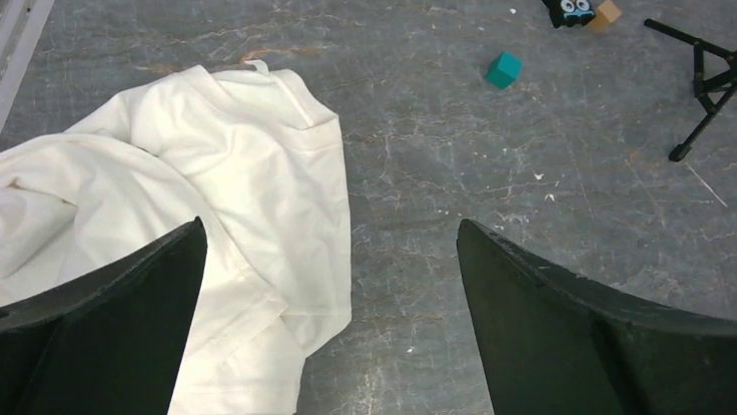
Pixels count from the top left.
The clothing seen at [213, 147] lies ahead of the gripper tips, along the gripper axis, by 16 cm.
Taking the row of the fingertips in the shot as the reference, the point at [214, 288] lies below it.
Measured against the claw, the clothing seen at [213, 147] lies left.
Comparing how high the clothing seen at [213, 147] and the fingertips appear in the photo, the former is higher.
